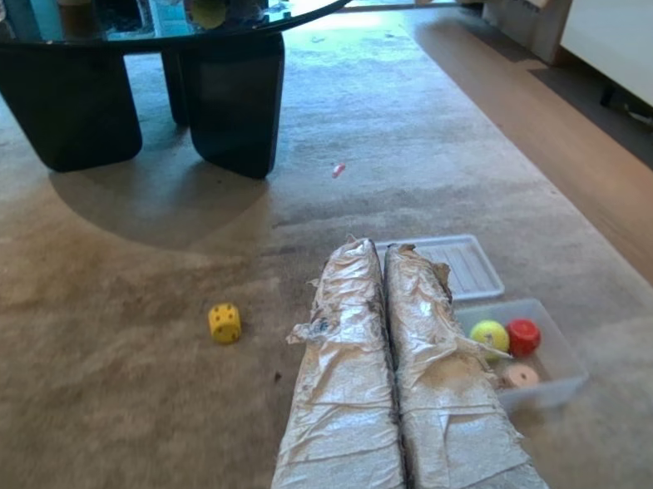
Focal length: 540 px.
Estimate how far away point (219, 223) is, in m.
1.199
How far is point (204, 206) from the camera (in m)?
1.240
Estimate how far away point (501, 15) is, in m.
2.137
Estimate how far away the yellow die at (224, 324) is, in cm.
95.8
